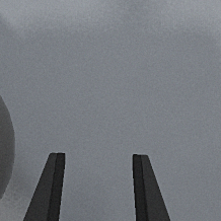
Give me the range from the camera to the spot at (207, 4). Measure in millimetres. I'd estimate 204 mm.
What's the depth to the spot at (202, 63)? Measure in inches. The depth is 8.0 in.
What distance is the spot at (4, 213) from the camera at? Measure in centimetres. It's roughly 19.6 cm from the lens.
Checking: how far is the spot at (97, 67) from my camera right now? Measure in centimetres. Around 20.0 cm.
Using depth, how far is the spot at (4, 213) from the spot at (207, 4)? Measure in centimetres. They're about 11.7 cm apart.
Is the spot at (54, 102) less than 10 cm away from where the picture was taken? No
